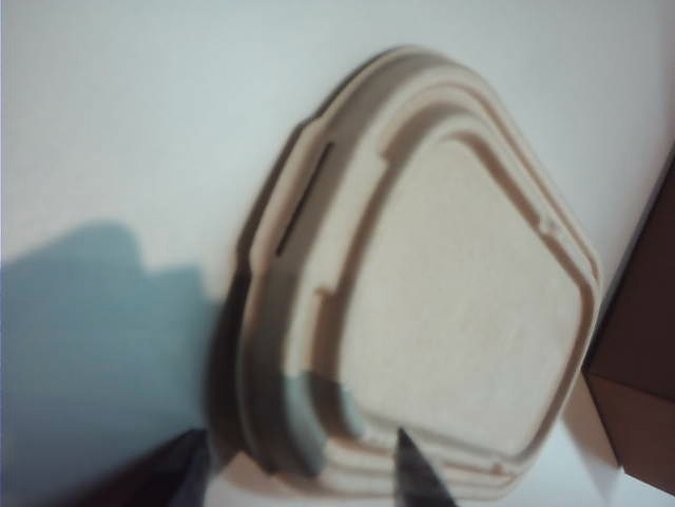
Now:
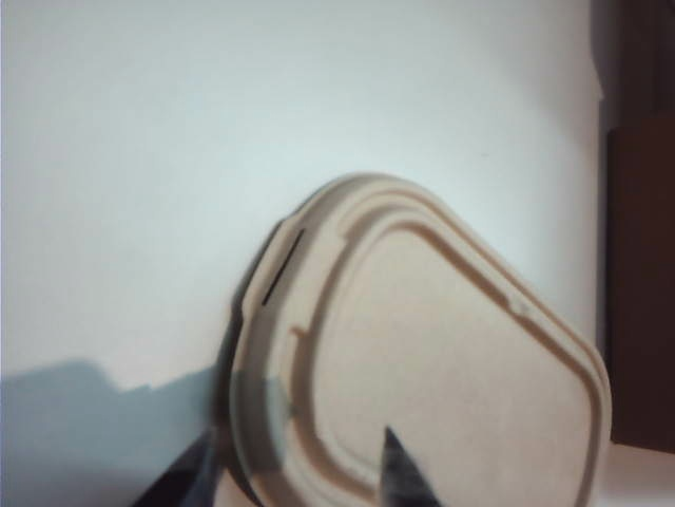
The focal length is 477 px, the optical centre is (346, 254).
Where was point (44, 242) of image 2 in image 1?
out of view
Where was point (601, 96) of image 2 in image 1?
out of view
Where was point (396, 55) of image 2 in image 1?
out of view
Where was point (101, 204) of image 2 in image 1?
out of view
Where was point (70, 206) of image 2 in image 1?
out of view
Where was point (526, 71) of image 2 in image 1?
[659, 66]
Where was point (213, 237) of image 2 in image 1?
[473, 35]
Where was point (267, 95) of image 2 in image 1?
out of view
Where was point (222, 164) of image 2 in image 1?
out of view
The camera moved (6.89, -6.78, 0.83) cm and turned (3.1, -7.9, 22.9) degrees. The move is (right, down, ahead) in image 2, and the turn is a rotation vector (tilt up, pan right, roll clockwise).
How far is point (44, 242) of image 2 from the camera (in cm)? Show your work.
Match in image 1: out of view, so can't triangulate
Depth by eye ~ 11.2 cm
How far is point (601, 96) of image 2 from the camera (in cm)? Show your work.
Match in image 1: out of view, so can't triangulate
Depth by eye ~ 30.1 cm
